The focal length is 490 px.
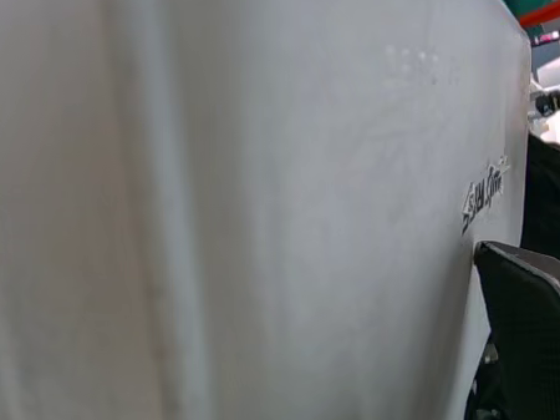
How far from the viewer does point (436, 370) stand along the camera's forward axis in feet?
0.26

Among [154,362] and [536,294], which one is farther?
[536,294]

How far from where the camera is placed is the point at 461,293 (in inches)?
3.53

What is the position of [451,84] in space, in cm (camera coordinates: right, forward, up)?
(2.9, 8.5, 2.2)

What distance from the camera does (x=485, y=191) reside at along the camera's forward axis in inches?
3.81

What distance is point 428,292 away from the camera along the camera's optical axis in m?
0.08

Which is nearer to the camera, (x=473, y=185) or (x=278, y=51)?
(x=278, y=51)

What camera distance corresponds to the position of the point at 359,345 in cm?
6.3

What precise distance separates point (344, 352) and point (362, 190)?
0.02 m

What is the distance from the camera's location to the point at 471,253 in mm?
98

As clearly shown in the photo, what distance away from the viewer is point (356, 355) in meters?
0.06

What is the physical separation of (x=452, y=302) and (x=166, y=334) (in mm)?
58

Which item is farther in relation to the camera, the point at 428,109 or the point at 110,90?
the point at 428,109

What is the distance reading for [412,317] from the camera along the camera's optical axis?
7.3 cm

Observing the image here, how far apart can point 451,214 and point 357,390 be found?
3.6 cm

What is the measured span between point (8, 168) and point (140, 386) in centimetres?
2.1

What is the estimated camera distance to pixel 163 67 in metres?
0.04

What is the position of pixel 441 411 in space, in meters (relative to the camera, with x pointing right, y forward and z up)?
(0.027, 0.079, -0.034)

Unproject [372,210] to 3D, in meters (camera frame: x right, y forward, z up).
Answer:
(0.012, 0.063, 0.000)

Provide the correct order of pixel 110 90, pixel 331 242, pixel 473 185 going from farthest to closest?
pixel 473 185 > pixel 331 242 > pixel 110 90

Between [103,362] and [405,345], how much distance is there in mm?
45

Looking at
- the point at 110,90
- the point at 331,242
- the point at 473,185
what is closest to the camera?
the point at 110,90

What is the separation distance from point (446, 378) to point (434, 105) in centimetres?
4.5
